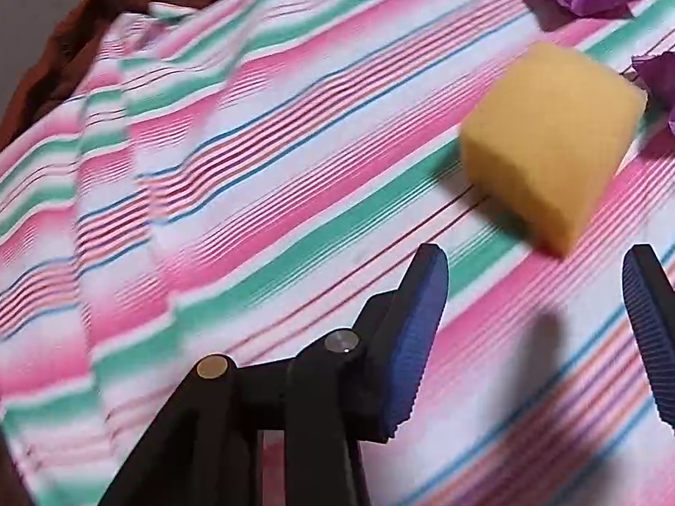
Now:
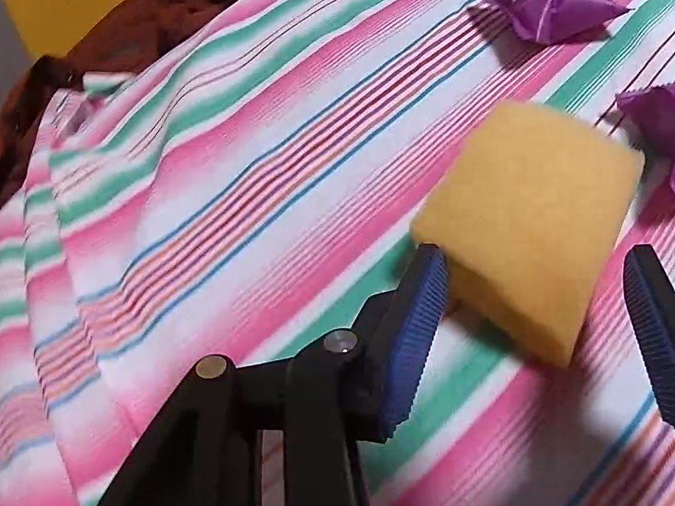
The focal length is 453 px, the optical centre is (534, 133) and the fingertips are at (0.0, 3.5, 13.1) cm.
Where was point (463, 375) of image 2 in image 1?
[479, 256]
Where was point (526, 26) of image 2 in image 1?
out of view
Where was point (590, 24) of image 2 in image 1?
[617, 3]
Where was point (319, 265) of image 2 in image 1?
[374, 158]
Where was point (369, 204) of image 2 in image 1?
[423, 115]
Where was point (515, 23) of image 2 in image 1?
out of view
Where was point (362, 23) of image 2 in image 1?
out of view
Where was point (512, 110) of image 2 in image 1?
[548, 51]
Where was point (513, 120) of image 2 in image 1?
[548, 59]
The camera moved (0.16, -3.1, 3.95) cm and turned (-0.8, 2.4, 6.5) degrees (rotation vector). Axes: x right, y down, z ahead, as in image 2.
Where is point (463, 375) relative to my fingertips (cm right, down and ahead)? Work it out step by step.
In image 1: (479, 256)
Lens distortion: too large to triangulate
Estimated depth ≈ 12.4 cm
Right of the camera ≈ -2.2 cm
Down from the camera ≈ 7.4 cm
Offset = (right, down, depth) - fingertips = (-2.2, 7.4, 12.4) - (0.0, 3.5, 13.1) = (-2.2, 3.9, -0.7) cm
Between the fingers? no
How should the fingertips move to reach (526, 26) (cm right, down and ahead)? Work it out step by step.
In image 1: out of view, so can't triangulate
Estimated depth ≈ 20.8 cm
Right of the camera = (x - centre x) × depth / focal length = (526 - 534) × 20.8 / 453 = -0.4 cm
Down from the camera = (y - centre y) × depth / focal length = (26 - 133) × 20.8 / 453 = -4.9 cm
Offset = (right, down, depth) - fingertips = (-0.4, -4.9, 20.8) - (0.0, 3.5, 13.1) = (-0.4, -8.4, 7.7) cm
Between the fingers? no
